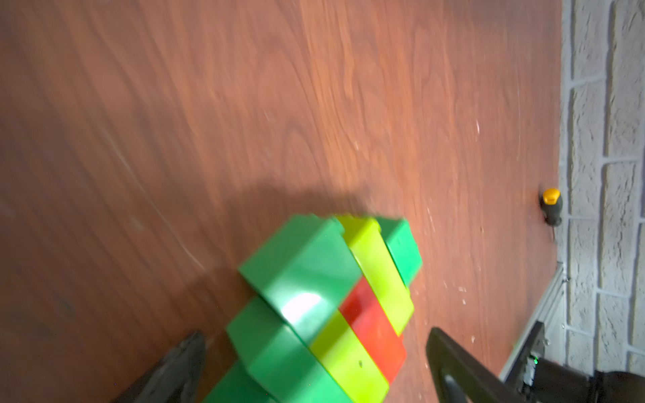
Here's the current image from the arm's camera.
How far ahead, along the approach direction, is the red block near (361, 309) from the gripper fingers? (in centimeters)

Roughly 0.9 cm.

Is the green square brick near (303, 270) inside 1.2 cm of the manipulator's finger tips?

No.

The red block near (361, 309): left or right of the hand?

Right.

